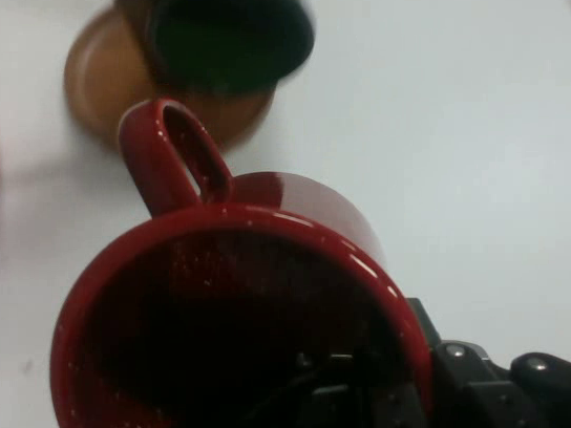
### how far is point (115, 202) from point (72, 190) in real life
1.3 inches

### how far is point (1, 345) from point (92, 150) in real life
5.4 inches

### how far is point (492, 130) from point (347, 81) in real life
4.0 inches

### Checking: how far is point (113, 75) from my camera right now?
17.5 inches

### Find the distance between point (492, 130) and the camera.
16.1 inches

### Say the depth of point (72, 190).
16.8 inches

